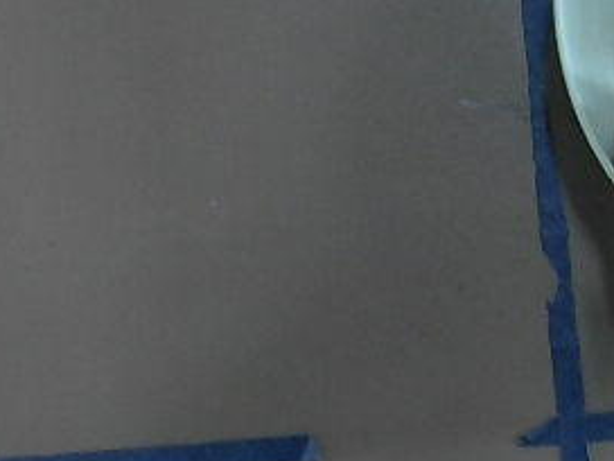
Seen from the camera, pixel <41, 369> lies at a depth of 39.8 centimeters.
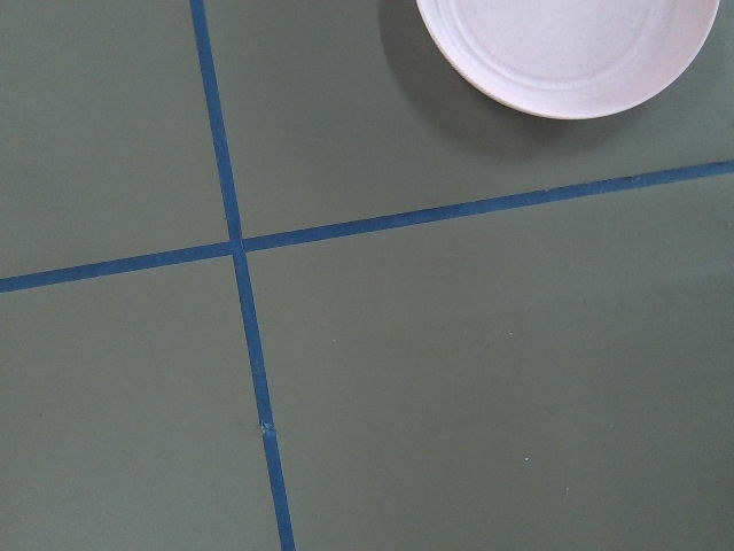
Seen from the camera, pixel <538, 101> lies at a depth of 38.0 centimeters.
